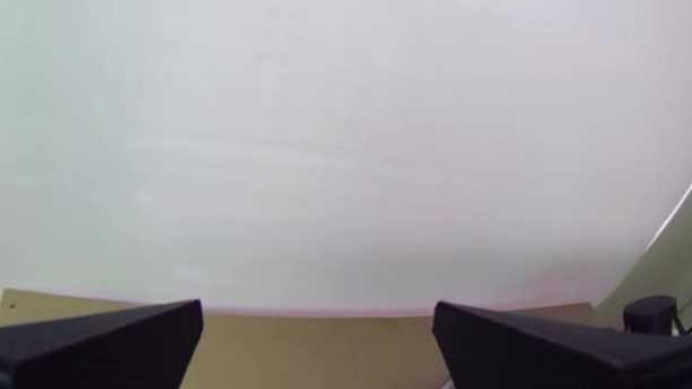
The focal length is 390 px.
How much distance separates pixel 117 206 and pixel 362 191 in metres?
0.284

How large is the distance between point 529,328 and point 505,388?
0.047 feet

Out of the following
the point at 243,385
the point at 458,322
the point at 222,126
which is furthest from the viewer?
the point at 243,385

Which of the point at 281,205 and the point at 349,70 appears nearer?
the point at 349,70

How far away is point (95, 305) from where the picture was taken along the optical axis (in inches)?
17.39

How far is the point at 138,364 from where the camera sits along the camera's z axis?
0.217 ft

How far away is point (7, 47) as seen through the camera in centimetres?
24.1

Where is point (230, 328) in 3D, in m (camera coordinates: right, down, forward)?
(-0.157, 0.185, 0.502)

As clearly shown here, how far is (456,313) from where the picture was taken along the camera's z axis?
9.6cm

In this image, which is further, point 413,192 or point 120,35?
point 413,192

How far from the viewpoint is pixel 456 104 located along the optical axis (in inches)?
16.89

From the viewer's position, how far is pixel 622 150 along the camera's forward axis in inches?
22.77

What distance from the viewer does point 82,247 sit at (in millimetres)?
397

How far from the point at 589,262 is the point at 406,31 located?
0.747 metres

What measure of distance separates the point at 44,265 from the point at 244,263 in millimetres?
276

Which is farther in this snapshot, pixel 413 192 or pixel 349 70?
pixel 413 192

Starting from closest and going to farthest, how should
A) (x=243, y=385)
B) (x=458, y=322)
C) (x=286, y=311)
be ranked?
(x=458, y=322) → (x=243, y=385) → (x=286, y=311)

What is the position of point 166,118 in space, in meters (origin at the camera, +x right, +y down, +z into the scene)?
(-0.170, -0.074, 0.343)

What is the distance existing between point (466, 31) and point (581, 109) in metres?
0.248

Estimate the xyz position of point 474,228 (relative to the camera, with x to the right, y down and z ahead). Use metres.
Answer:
(0.195, 0.050, 0.571)

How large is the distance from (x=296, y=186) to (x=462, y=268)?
33.7 cm

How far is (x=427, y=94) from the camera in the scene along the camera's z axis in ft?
1.346

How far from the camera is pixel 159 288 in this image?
471mm
